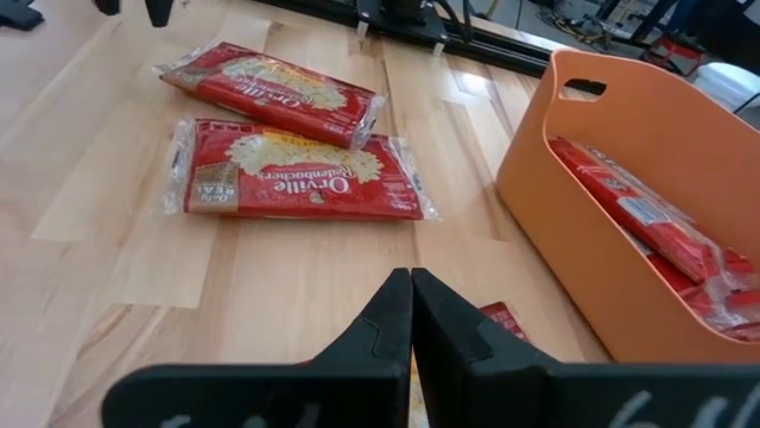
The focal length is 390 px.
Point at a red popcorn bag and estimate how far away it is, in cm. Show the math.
Position in the image: (293, 99)
Edges: (180, 59), (372, 125)
Size in pixels = √((372 − 180)² + (125 − 59)²) = 203 px
Physical size ≈ 16.8 cm
Distance from the camera = focal length × physical size ÷ size in pixels = 390 × 16.8 ÷ 203 = 32.3 cm
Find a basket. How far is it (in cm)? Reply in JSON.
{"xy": [660, 128], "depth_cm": 35.5}
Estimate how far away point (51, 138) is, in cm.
24.6
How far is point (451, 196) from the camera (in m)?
0.33
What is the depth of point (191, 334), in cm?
19.4
